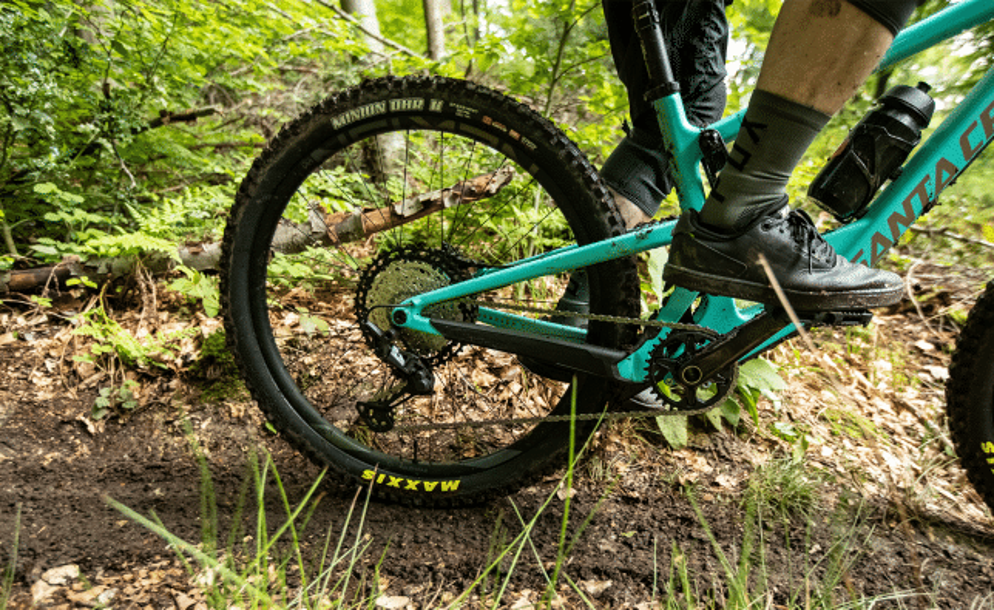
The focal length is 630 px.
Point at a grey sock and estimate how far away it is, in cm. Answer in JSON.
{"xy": [761, 161], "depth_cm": 84.6}
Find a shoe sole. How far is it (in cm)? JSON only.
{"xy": [770, 294], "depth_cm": 87.1}
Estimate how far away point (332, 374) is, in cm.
138.1
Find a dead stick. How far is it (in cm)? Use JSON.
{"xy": [414, 207], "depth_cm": 142.3}
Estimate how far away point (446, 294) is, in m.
1.072
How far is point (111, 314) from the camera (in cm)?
150.6
